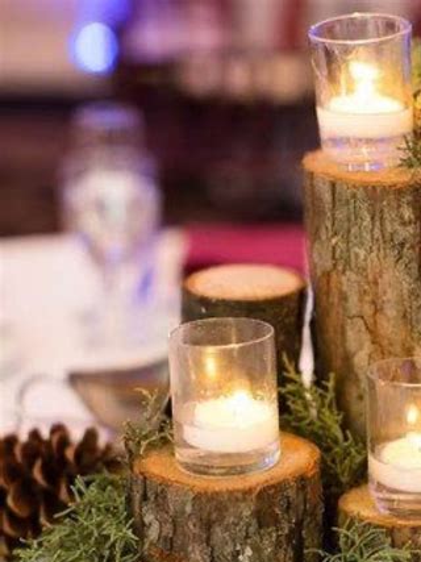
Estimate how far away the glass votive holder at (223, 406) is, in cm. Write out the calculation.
Edges: (223, 317), (223, 475)
Real size ≈ 7.1 cm
Size in pixels = 475 − 317 = 158 px
Focal length ≈ 2370 px
Depth = focal length × real size ÷ size in pixels = 2370 × 7.1 ÷ 158 = 106.5 cm
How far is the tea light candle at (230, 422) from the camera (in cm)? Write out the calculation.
Edges: (183, 422), (278, 422)
Real size ≈ 4.3 cm
Size in pixels = 278 − 183 = 95 px
Depth = focal length × real size ÷ size in pixels = 2370 × 4.3 ÷ 95 = 107.3 cm
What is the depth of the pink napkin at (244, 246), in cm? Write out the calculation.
Edges: (187, 248), (304, 249)
Real size ≈ 7.7 cm
Size in pixels = √((304 − 187)² + (249 − 248)²) = 117 px
Depth = focal length × real size ÷ size in pixels = 2370 × 7.7 ÷ 117 = 156.0 cm
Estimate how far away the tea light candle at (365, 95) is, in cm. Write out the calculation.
Edges: (316, 108), (410, 108)
Real size ≈ 4.4 cm
Size in pixels = 410 − 316 = 94 px
Depth = focal length × real size ÷ size in pixels = 2370 × 4.4 ÷ 94 = 110.9 cm
